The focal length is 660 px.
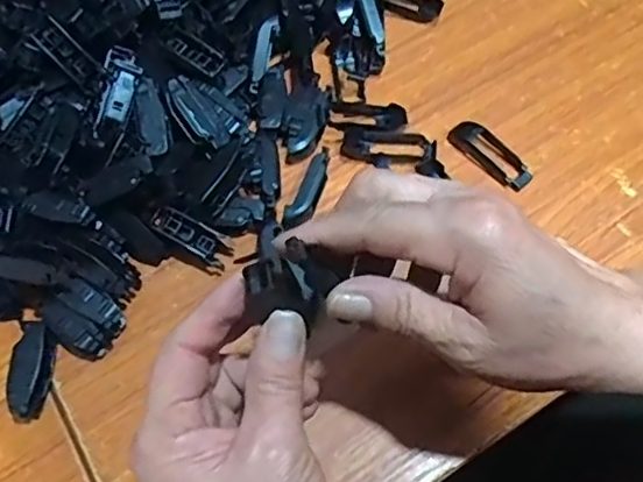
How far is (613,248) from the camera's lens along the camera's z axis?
0.371m

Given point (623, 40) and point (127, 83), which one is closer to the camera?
point (127, 83)

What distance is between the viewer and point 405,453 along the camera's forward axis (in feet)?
1.079

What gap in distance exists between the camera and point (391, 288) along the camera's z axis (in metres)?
0.262

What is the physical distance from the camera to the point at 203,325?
0.267 m

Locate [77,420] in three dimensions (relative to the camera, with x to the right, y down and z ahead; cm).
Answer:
(-12.8, 9.5, 34.7)

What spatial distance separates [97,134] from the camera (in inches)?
15.20

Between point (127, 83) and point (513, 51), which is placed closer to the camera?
point (127, 83)

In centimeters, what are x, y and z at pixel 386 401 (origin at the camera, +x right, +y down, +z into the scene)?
(3.4, 8.3, 34.3)

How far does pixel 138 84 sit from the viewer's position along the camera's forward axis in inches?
15.51

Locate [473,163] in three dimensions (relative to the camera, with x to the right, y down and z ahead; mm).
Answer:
(92, -47, 400)

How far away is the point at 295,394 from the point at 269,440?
0.023 m

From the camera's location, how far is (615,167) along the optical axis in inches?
15.58

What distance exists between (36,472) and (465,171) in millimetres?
290

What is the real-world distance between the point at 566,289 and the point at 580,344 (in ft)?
0.069

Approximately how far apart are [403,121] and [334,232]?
17.8 centimetres

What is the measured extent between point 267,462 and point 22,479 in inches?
6.63

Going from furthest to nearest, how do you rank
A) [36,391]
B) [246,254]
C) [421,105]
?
[421,105] > [246,254] > [36,391]

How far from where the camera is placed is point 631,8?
0.449m

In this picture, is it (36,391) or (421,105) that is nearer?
(36,391)

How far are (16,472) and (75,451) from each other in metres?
0.031

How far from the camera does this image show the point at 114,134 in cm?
38.8

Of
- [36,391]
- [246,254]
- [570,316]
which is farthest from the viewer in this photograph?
[246,254]
